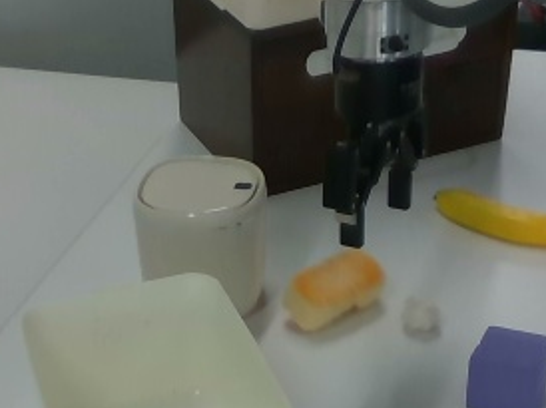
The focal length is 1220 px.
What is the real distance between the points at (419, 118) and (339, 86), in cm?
10.8
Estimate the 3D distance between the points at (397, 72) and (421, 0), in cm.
13.6
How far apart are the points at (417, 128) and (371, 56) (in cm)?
14.0
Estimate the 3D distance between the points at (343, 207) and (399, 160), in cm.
12.1
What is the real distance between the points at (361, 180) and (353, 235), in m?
0.050
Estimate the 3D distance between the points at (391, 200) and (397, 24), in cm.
21.0
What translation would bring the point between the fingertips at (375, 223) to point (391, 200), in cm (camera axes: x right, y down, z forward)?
2.0, -2.6, 3.0
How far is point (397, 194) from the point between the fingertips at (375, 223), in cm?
4.5
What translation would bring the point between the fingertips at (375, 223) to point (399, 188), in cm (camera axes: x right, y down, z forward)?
2.6, -3.6, 1.8
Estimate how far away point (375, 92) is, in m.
1.020
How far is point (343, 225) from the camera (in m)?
1.076
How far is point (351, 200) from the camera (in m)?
1.043
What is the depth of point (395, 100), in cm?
102.3
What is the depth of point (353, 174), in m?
1.033
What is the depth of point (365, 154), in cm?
104.9
